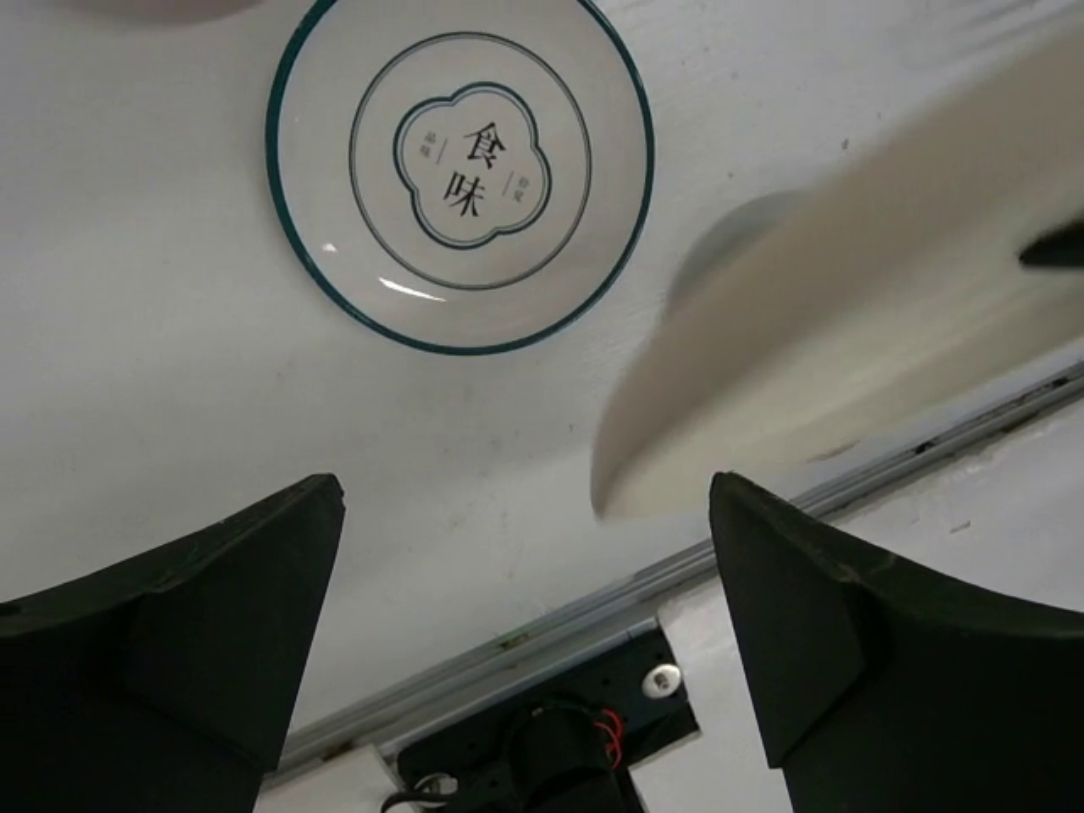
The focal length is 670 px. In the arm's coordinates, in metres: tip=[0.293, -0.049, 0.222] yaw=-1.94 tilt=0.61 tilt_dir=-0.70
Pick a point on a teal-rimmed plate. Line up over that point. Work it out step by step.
Teal-rimmed plate: pixel (458, 170)
Going straight down, the gripper lands at: (445, 329)
Offset right in the image ≈ 0.010 m
Offset up in the image ≈ 0.077 m
Image right, in the arm's axes = (cos(yaw), sin(yaw)) = (cos(-1.94), sin(-1.94)) = (-0.361, -0.933)
Image up, in the arm's axes = (-sin(yaw), cos(yaw)) = (0.933, -0.361)
Move = offset right × image right + offset up × image up = 0.010 × (-0.361, -0.933) + 0.077 × (0.933, -0.361) = (0.068, -0.037) m
New position = tip + move = (0.293, -0.049) + (0.068, -0.037) = (0.361, -0.086) m
Distance to move = √(0.068² + (-0.037)²) = 0.077 m
Lined up already (within 0.02 m)? 0.077 ≥ 0.02, so no
